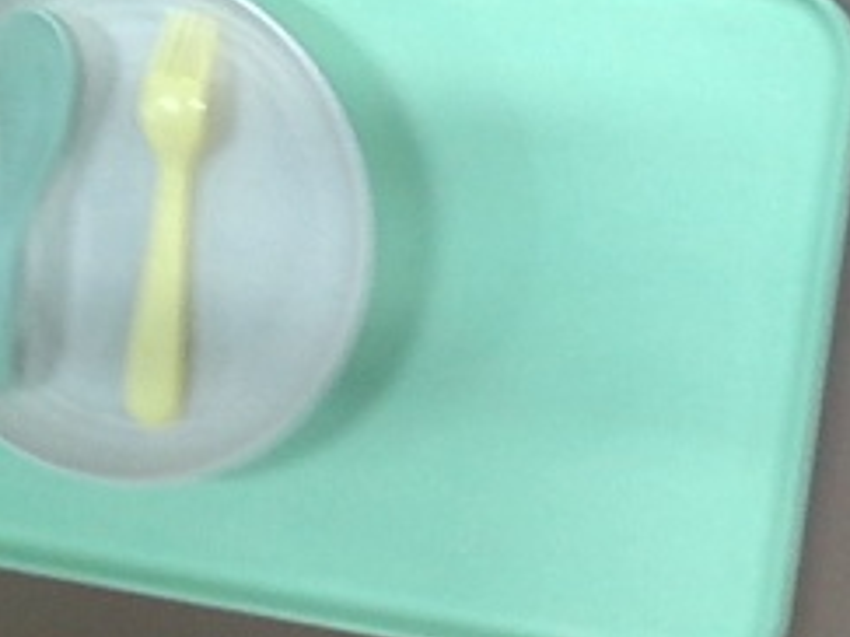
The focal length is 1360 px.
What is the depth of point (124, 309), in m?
0.53
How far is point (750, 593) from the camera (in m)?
0.51
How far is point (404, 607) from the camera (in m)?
0.53
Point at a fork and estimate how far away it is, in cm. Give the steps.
Pixel: (173, 222)
Endpoints: (145, 428), (186, 10)
Span in the image = sqrt((186 - 145)^2 + (428 - 10)^2) = 420 px
Real span: about 16.2 cm
Distance from the camera = focal length * real span / span in the image = 1360 * 16.2 / 420 = 52.5 cm
